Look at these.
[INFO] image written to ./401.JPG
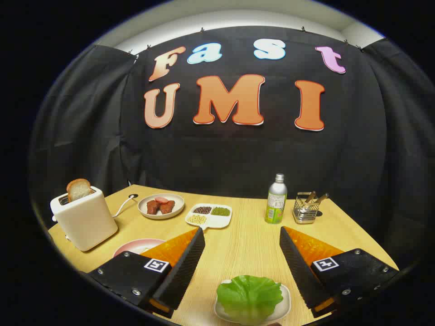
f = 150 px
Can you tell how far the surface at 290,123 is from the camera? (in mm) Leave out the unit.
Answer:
643
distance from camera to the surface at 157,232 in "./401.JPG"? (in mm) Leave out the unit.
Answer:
407
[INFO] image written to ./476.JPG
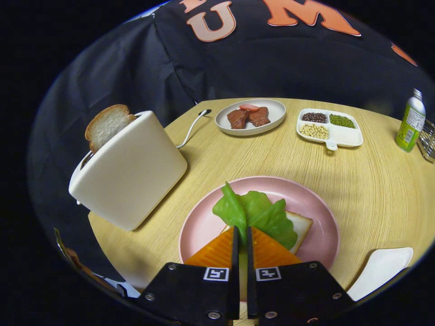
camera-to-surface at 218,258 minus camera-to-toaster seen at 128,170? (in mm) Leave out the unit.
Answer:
-125
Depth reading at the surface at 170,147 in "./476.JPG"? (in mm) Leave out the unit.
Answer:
266
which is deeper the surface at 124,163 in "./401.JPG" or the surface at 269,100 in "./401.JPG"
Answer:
surface at 124,163 in "./401.JPG"
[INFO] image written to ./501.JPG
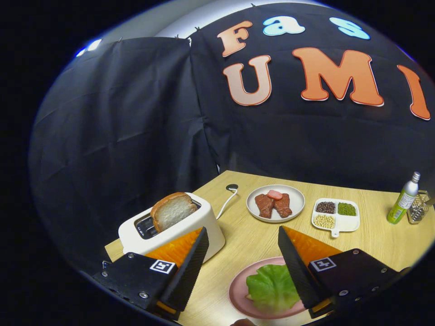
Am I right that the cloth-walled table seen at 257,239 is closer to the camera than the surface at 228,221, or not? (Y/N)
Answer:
Y
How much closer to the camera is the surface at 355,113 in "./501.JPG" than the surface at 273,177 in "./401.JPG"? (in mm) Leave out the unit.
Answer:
353
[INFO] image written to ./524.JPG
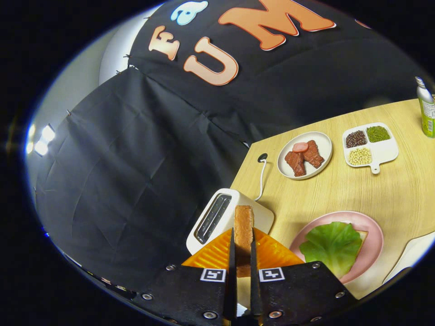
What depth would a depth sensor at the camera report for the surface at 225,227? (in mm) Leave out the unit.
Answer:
271
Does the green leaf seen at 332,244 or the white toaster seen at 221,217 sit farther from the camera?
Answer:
white toaster
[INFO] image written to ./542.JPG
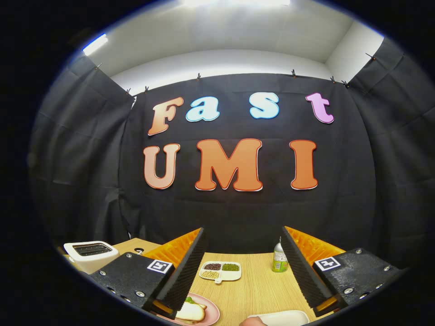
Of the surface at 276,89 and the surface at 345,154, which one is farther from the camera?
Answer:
surface at 276,89
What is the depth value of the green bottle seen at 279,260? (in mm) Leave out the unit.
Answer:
381
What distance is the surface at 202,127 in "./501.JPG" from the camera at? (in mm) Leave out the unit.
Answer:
1058
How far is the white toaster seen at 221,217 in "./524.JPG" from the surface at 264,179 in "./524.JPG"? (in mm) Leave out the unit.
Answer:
288
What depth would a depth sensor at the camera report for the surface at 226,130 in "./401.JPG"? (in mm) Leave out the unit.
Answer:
755
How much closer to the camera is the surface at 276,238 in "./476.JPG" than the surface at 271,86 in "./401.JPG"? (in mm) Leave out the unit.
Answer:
512
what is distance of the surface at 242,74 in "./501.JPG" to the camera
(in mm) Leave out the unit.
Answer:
711
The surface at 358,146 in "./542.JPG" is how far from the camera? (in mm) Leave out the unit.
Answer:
644
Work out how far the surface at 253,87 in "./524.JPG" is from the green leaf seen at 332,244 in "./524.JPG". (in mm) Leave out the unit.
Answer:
785
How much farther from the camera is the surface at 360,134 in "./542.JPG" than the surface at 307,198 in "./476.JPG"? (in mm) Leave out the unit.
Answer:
494
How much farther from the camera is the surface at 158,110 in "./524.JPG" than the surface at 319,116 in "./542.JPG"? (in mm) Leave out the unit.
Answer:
218
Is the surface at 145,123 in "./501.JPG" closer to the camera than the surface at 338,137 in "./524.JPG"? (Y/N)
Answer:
N
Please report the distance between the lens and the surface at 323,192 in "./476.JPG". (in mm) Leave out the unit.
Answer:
178
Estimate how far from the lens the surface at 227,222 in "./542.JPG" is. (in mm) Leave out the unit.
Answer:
749
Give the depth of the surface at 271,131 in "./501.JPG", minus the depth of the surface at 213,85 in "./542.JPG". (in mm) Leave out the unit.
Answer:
-330
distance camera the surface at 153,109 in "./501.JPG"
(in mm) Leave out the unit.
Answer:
844
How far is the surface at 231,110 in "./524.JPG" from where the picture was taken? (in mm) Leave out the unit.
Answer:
947
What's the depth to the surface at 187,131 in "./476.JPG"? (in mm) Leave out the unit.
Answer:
489
